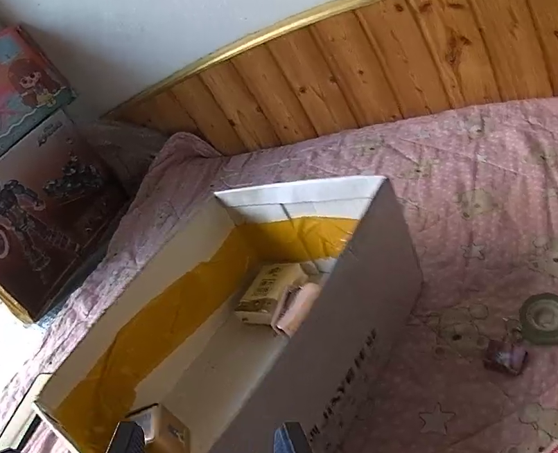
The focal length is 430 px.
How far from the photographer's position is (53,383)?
1.112 ft

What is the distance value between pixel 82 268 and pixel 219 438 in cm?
82.2

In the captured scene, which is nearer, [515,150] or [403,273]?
[403,273]

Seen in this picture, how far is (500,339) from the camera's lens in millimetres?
306

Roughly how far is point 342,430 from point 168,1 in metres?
0.801

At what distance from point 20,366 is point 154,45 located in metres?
0.720

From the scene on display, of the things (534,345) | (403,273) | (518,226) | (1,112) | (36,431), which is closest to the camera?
(534,345)

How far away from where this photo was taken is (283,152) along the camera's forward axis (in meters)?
0.835

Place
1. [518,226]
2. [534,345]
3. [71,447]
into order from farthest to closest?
1. [518,226]
2. [534,345]
3. [71,447]

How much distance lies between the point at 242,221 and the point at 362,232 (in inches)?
8.35

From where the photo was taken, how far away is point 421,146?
0.618m

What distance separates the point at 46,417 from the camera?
0.293 m

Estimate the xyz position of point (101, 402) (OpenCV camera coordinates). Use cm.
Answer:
(-17.5, 17.1, 37.1)

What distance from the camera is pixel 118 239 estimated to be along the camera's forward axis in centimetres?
86.6

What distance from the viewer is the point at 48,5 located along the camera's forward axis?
845mm

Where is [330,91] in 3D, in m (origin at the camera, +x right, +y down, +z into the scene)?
(0.099, -0.249, 0.752)

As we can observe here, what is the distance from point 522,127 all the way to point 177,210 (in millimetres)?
650

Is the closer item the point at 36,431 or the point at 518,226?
the point at 518,226

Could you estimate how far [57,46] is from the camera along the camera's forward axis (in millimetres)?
939

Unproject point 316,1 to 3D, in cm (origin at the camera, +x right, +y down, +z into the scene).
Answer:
(7.6, -38.3, 64.8)

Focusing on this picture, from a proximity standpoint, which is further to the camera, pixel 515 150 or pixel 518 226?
pixel 515 150

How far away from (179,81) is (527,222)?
73.6 centimetres

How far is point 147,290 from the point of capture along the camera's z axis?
0.421 metres
